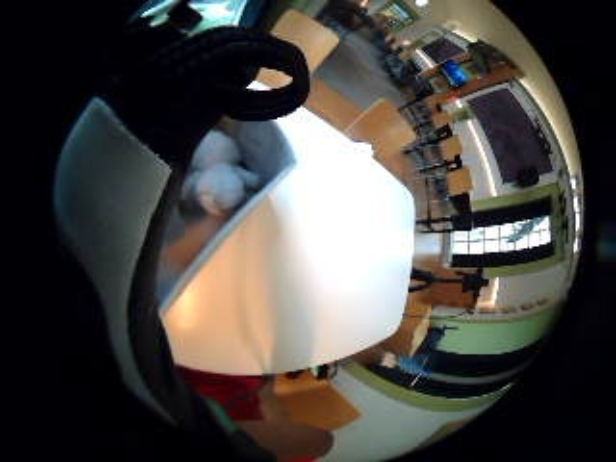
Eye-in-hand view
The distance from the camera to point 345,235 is 16 inches.
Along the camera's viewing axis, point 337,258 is 15 inches out.
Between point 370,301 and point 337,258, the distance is 9 inches.
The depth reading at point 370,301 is 18 inches.
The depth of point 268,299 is 11 inches.
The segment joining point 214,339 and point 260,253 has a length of 9 inches.
